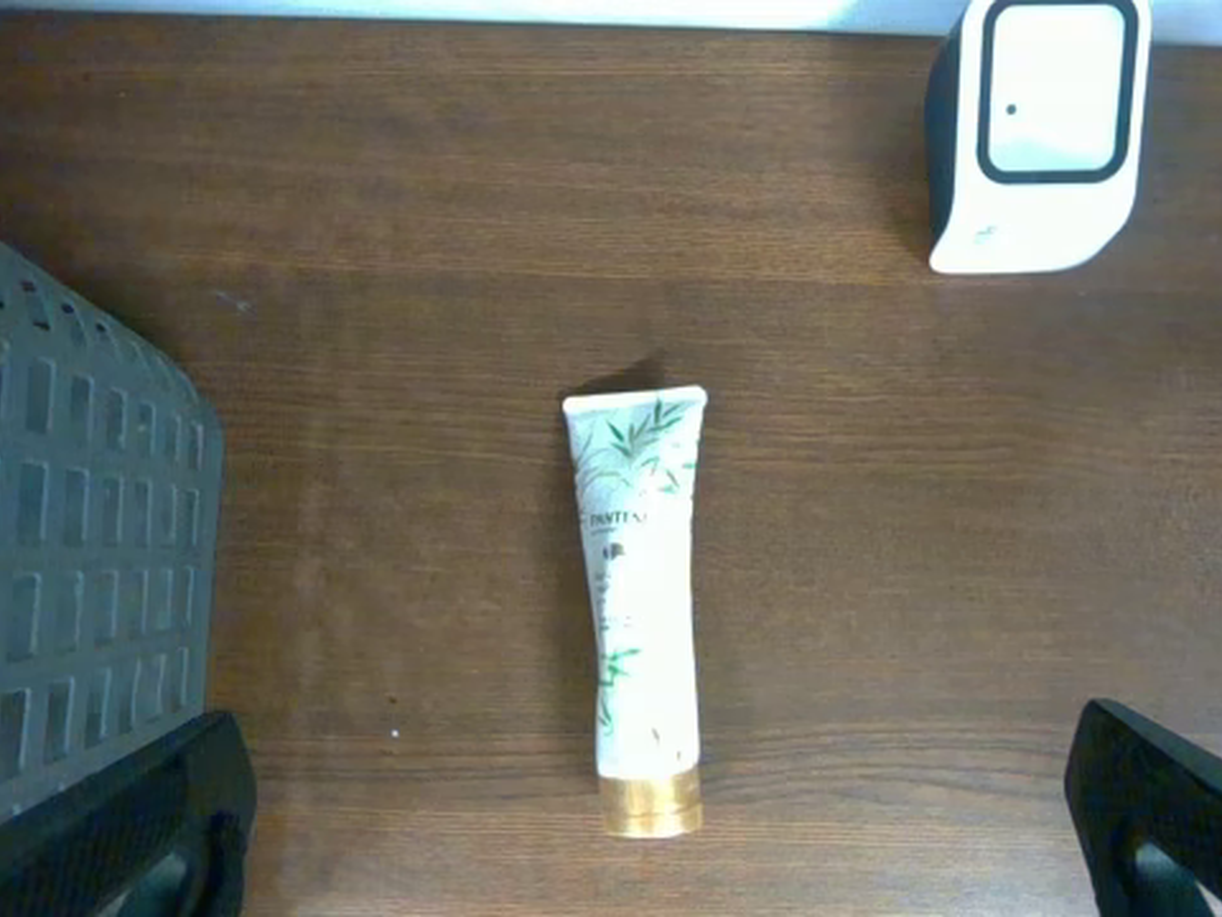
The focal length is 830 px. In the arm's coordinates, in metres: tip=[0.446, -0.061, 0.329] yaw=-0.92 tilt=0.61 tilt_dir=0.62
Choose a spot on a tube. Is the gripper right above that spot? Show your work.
Tube: at (632, 431)
Going straight down, the gripper lands at: (650, 626)
Gap right in the image ~ -0.011 m
Gap up in the image ~ 0.095 m
Image right, in the arm's axes = (cos(yaw), sin(yaw)) = (cos(-0.92), sin(-0.92)) = (0.606, -0.796)
Image up, in the arm's axes = (-sin(yaw), cos(yaw)) = (0.796, 0.606)
Move = gap right * image right + gap up * image up = -0.011 * (0.606, -0.796) + 0.095 * (0.796, 0.606) = (0.069, 0.066) m
New position = tip + move = (0.446, -0.061) + (0.069, 0.066) = (0.515, 0.005) m
Length of the move = sqrt(0.069**2 + 0.066**2) = 0.095 m
Lined up (within 0.02 m)? 0.095 >= 0.02, so no
